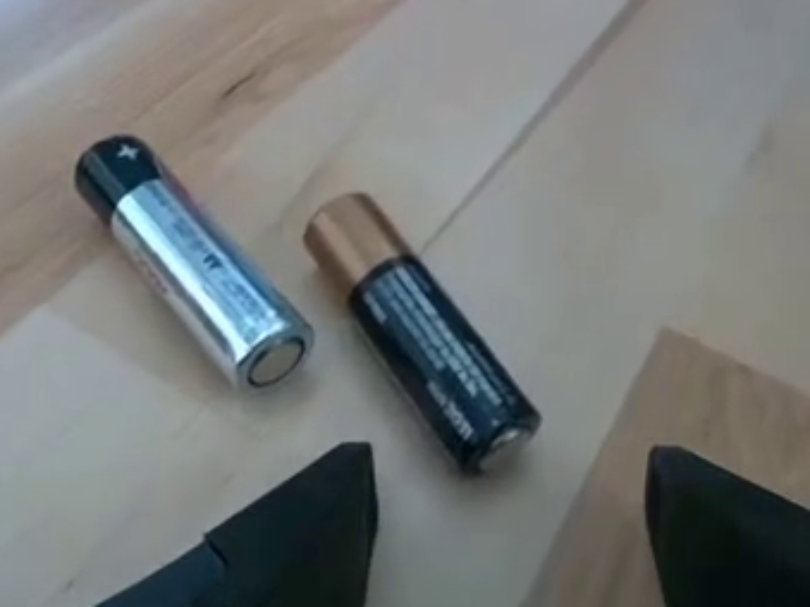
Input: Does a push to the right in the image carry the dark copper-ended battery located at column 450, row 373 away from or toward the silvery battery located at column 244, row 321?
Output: away from
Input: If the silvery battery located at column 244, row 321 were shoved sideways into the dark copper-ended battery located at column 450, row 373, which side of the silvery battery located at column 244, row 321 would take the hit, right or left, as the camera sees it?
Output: right
